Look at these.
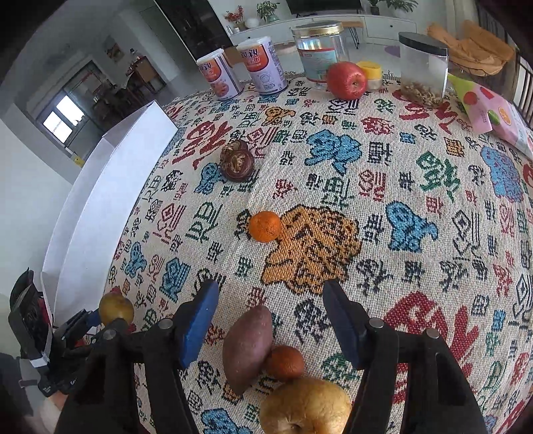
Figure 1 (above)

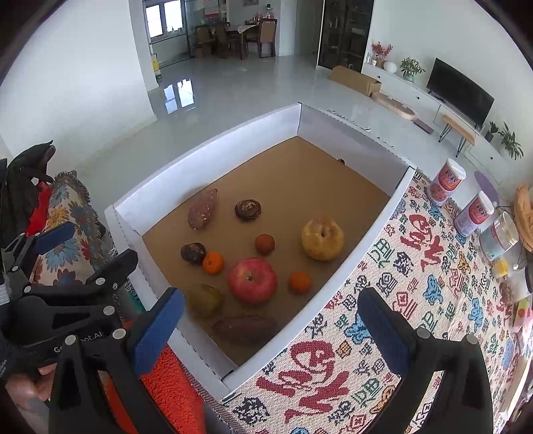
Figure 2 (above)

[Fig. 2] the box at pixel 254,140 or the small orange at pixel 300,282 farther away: the box
